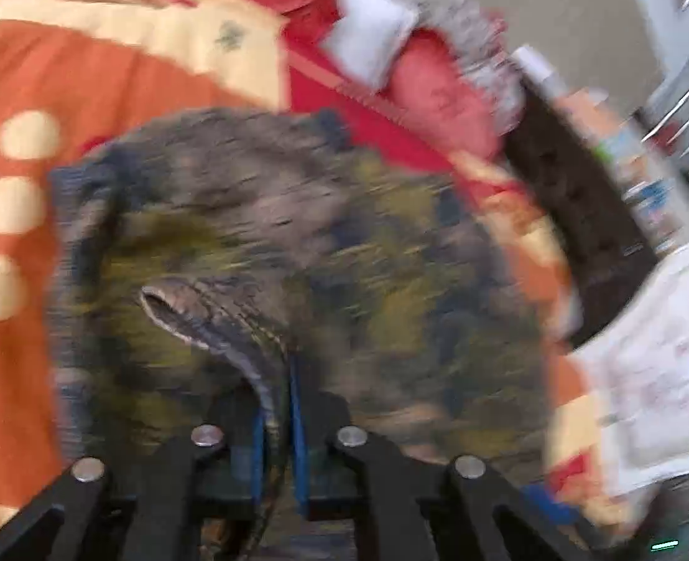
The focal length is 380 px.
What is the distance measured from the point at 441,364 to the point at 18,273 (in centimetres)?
26.3

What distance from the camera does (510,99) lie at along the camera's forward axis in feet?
3.49

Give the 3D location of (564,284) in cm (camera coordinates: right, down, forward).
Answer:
(44.7, 1.3, 67.5)

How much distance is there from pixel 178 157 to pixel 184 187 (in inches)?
0.69

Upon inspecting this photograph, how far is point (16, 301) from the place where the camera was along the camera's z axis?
117 mm

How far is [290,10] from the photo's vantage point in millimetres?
502

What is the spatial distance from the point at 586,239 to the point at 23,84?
4.404 ft

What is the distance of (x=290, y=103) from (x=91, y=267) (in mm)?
207

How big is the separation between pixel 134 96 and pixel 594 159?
131.9cm

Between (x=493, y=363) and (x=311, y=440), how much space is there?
257 millimetres

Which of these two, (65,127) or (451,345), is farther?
(451,345)

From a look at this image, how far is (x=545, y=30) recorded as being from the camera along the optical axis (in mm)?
1176

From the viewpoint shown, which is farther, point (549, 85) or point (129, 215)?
point (549, 85)

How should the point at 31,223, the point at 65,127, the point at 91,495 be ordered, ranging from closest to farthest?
1. the point at 91,495
2. the point at 31,223
3. the point at 65,127

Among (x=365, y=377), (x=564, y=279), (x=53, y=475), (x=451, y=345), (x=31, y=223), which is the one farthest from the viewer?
(x=564, y=279)

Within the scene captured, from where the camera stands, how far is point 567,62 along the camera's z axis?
1.33 metres

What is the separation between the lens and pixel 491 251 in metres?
0.35

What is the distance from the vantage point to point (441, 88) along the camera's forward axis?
32.97 inches

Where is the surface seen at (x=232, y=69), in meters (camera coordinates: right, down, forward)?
(-0.079, -0.160, 0.247)

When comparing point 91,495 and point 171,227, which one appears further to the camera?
point 171,227

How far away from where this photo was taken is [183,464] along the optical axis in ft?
0.22

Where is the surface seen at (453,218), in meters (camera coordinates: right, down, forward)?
(0.098, -0.053, 0.325)

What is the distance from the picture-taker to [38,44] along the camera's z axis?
0.473 ft
